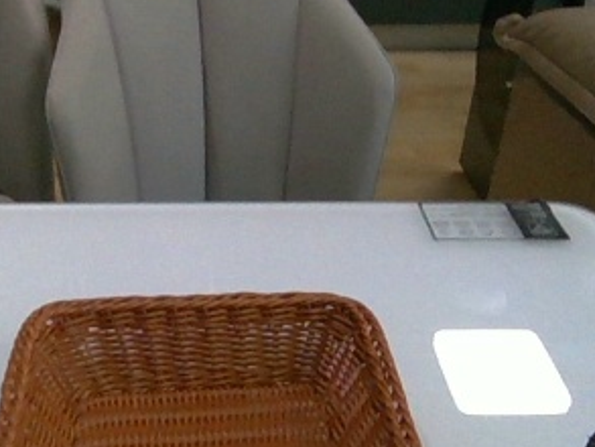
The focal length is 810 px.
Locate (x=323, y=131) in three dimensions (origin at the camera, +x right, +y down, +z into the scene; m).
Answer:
(0.032, -0.121, 1.094)

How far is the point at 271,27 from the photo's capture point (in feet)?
3.541

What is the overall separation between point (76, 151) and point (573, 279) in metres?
0.605

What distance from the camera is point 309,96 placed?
1093 mm

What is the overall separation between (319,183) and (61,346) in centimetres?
62.4

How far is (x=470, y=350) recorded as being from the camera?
0.664 metres

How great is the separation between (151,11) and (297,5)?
0.626 feet

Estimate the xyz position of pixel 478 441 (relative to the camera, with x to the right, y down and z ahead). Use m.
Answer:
(0.123, 0.151, 0.570)

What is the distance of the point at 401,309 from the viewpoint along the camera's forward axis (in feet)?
2.305

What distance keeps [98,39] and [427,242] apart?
20.45 inches

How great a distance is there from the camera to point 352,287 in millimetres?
727

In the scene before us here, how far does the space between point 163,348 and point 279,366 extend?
0.083 meters

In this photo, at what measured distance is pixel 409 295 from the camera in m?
0.725

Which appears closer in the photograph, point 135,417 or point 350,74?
point 135,417

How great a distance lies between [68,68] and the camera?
1.015 metres

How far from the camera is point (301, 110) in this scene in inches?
43.54

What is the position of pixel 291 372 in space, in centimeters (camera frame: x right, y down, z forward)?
(-0.5, 10.7, 57.9)

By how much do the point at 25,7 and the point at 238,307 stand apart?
864 mm

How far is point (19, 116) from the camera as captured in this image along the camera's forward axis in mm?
1278
